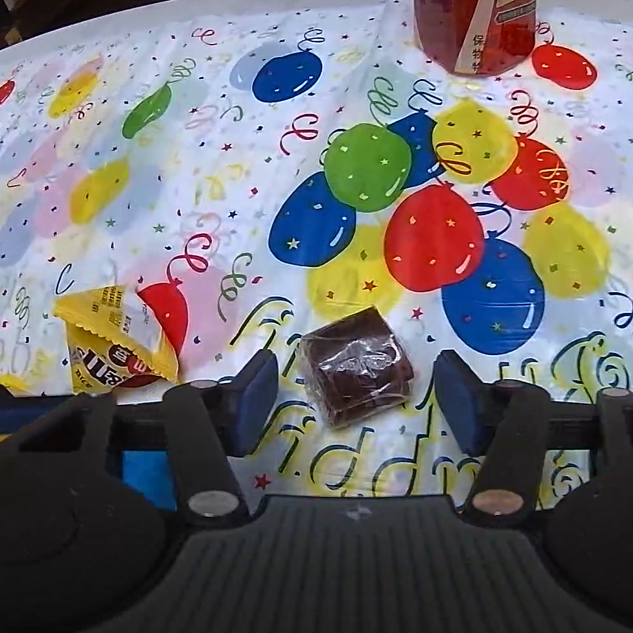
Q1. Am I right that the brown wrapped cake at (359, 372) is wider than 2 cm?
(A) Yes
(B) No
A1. A

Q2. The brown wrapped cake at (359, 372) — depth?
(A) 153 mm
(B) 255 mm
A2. A

